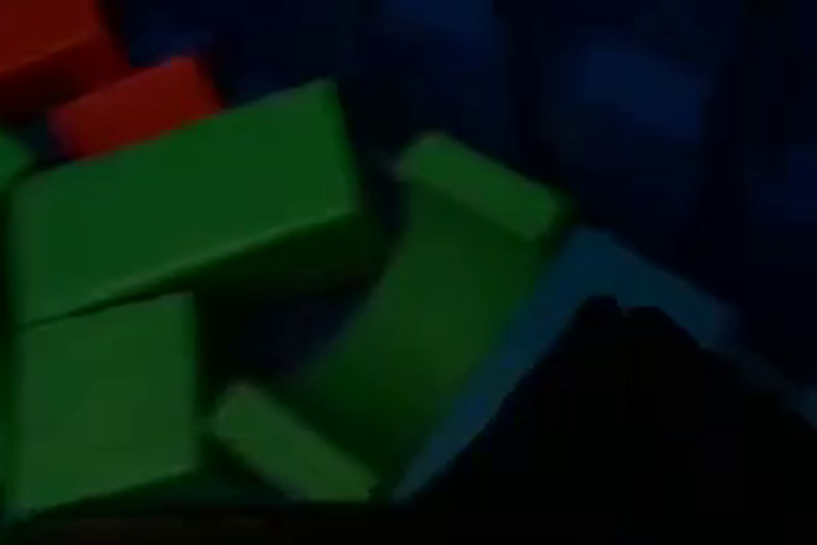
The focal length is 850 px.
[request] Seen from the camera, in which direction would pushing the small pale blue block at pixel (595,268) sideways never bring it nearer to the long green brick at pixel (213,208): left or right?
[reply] Right
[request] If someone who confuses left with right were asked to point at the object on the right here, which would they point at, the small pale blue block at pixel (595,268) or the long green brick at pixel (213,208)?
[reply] The long green brick
